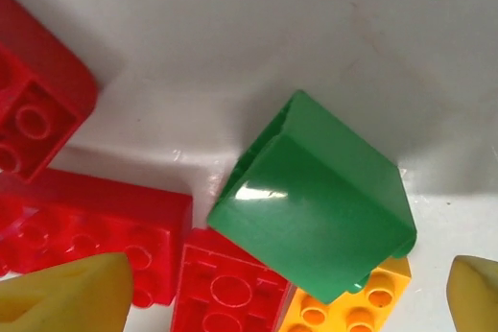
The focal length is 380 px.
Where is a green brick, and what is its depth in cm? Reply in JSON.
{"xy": [312, 201], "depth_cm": 8.3}
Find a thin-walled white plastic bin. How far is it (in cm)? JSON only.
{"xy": [438, 26], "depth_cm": 9.5}
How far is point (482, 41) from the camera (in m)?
0.095
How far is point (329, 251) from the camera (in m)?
0.088
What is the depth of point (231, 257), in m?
0.104
